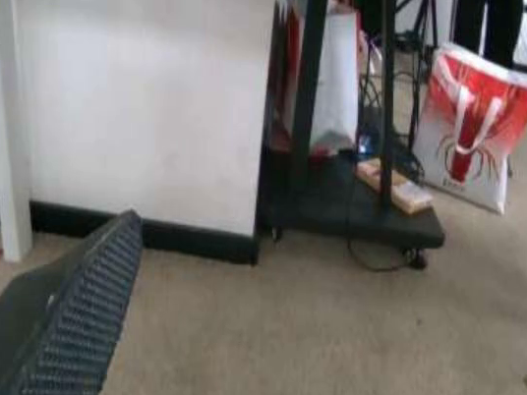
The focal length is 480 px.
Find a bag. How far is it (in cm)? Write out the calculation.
Location: (481, 104)
Edge pixels: (422, 112), (517, 142)
Apparent size = √((517 − 422)² + (142 − 112)²) = 100 px
True size ≈ 26.0 cm
Distance from the camera = focal length × true size ÷ apparent size = 480 × 26.0 ÷ 100 = 124.8 cm
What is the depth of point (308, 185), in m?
1.09
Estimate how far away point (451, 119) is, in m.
1.32
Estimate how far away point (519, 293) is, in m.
1.05
